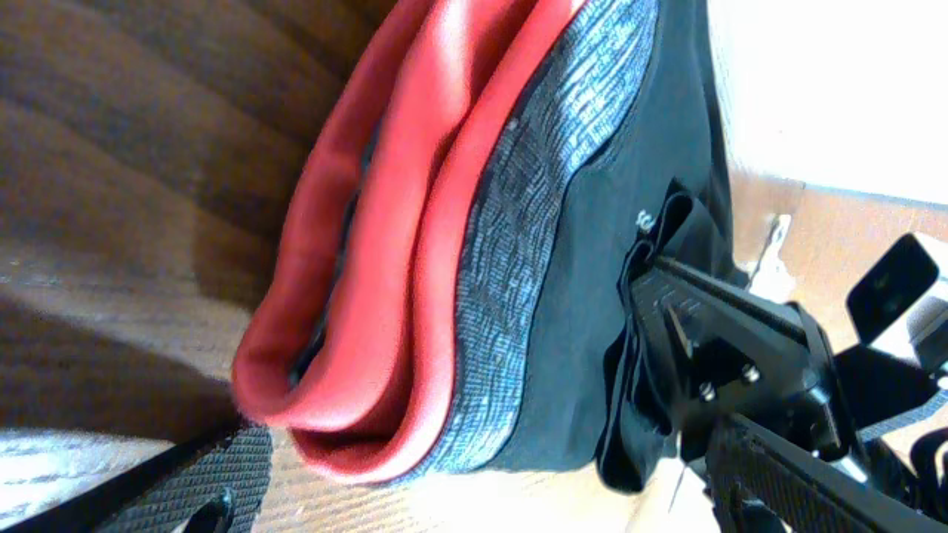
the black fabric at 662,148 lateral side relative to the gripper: right
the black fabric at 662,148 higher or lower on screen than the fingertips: higher
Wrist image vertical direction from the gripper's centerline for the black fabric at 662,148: up
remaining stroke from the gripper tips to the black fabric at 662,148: 6.2 in
